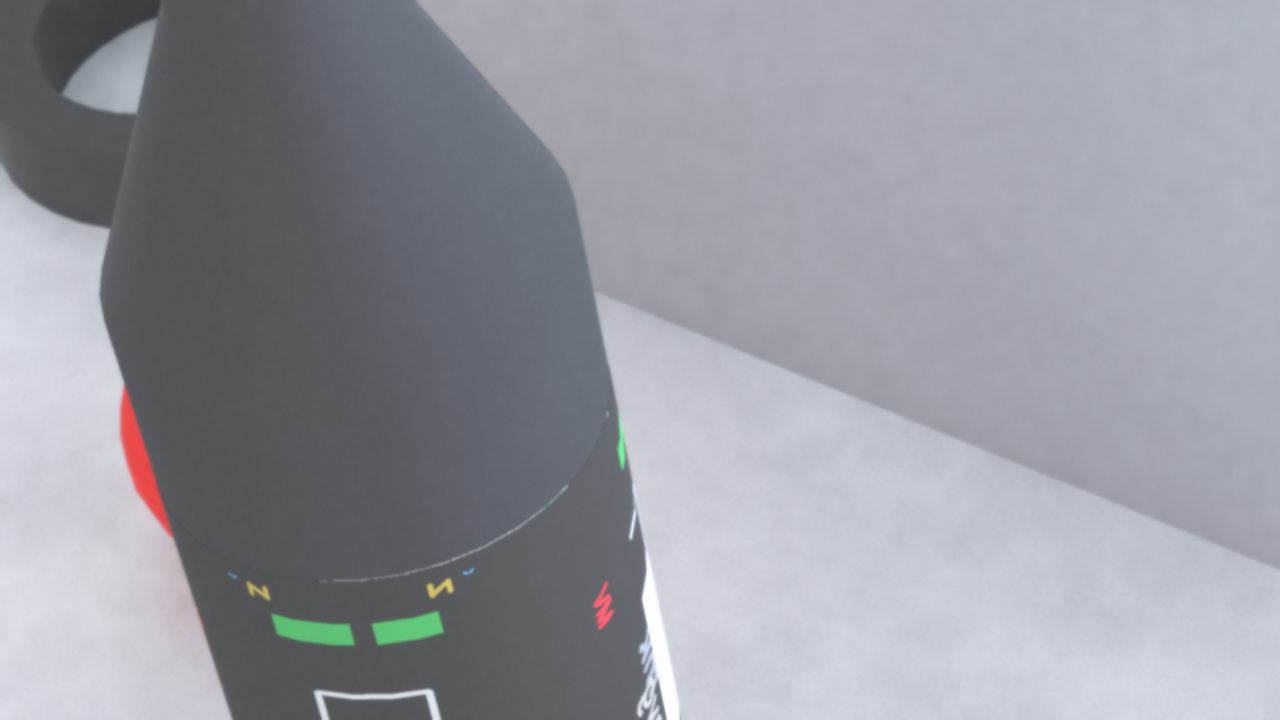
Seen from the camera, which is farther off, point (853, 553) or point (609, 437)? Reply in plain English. Point (853, 553).
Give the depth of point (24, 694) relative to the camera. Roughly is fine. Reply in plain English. Approximately 31 inches.
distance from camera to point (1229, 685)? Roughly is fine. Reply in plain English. I'd say 29 inches.
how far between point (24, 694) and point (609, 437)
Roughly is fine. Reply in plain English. Roughly 9 inches.
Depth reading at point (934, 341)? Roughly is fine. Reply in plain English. Roughly 31 inches.
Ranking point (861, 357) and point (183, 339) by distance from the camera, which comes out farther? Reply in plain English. That's point (861, 357).
